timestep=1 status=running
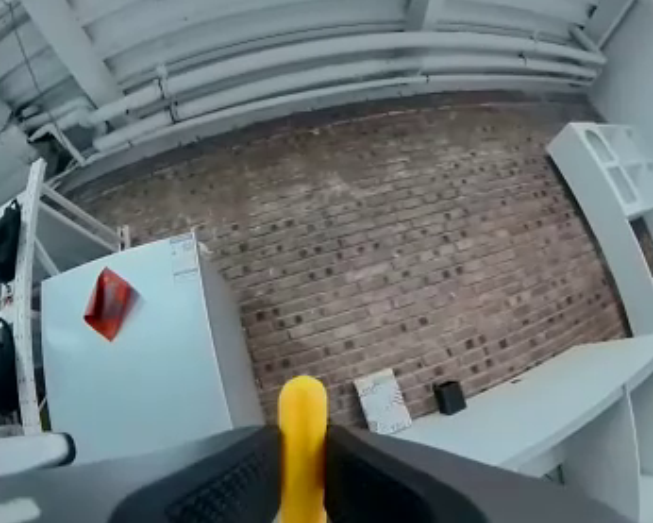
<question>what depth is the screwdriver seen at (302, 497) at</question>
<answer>~0.3 ft</answer>
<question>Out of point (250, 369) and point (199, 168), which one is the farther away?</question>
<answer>point (199, 168)</answer>
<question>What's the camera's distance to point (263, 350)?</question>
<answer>~3.9 ft</answer>
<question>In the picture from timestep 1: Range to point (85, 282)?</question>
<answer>~2.1 ft</answer>
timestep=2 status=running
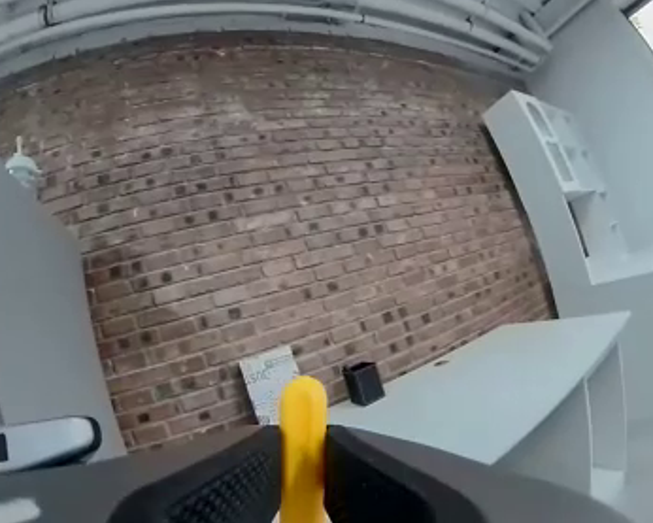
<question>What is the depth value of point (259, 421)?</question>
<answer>~2.4 ft</answer>
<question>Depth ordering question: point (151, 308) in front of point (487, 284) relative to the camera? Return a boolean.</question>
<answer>true</answer>
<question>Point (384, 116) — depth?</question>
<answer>~4.4 ft</answer>
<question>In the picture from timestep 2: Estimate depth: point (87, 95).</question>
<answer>~3.0 ft</answer>
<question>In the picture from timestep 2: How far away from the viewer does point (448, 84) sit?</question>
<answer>~5.4 ft</answer>
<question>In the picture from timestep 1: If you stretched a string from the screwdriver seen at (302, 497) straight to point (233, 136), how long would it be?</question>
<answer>~5.9 ft</answer>
